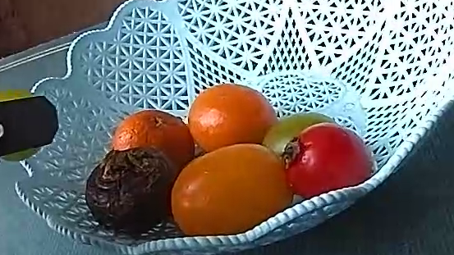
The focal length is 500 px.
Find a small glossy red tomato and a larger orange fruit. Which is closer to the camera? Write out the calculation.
Small glossy red tomato: pixel (329, 157), depth ≈ 16.8 cm
Larger orange fruit: pixel (224, 116), depth ≈ 21.8 cm
Compare the depths: 16.8 < 21.8
Closer: small glossy red tomato
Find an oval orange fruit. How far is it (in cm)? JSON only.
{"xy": [147, 127], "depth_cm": 22.1}
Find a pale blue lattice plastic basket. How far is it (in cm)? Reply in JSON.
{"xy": [357, 34], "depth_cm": 27.3}
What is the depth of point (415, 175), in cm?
21.4
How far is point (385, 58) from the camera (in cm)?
25.2
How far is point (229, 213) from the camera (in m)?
0.168
